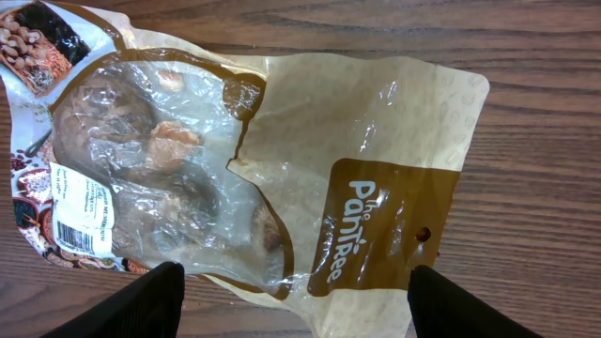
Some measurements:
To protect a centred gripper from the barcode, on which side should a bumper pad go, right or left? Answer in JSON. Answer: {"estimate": "left"}
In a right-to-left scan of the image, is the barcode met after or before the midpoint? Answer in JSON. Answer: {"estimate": "after"}
